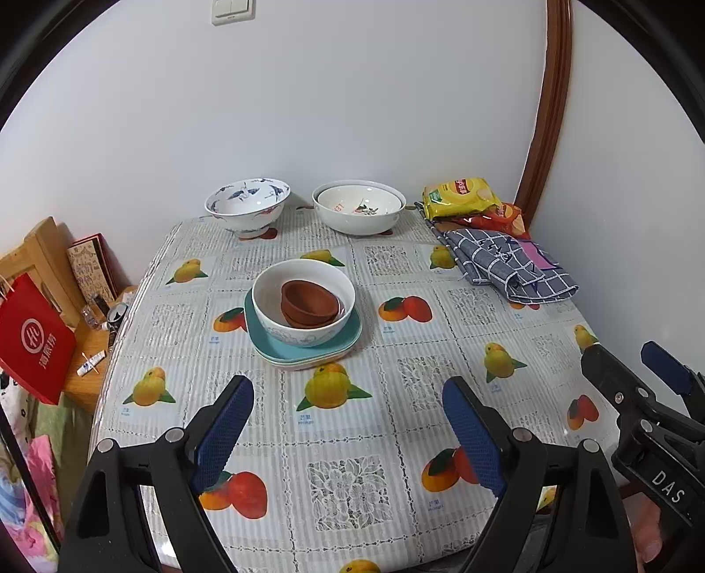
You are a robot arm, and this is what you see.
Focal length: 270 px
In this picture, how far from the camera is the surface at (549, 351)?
approx. 36.1 centimeters
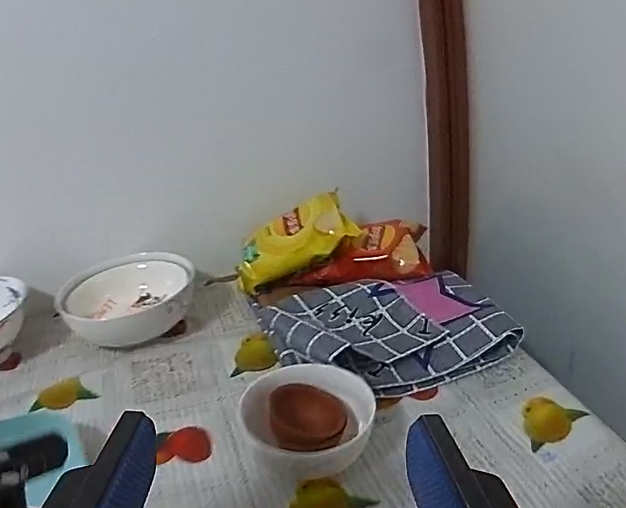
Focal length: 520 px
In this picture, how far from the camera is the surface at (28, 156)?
approx. 66.7 centimeters
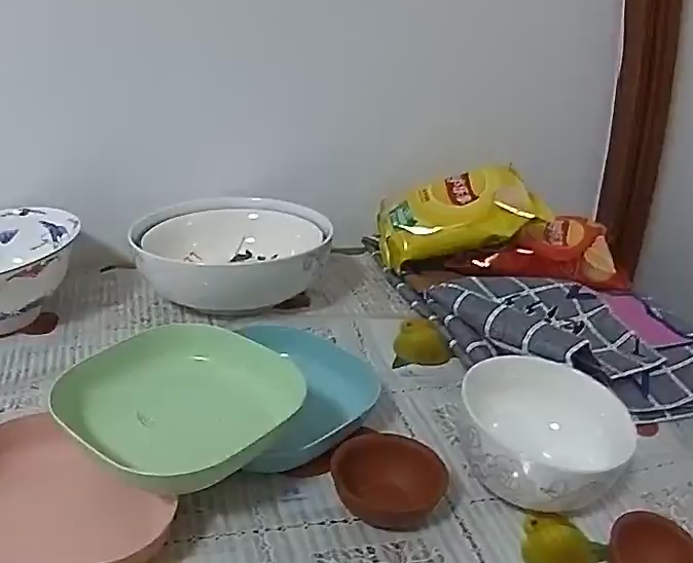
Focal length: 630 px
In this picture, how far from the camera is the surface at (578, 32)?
approx. 75.0 centimeters
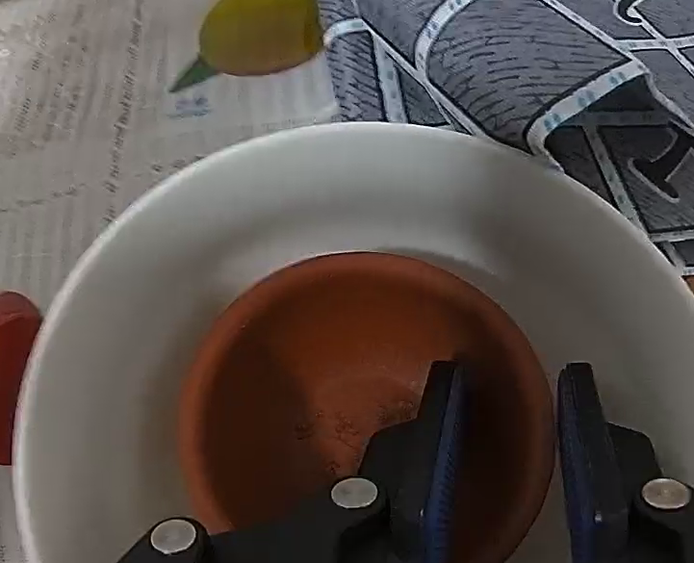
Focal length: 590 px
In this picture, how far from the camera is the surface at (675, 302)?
approx. 9.2 centimeters
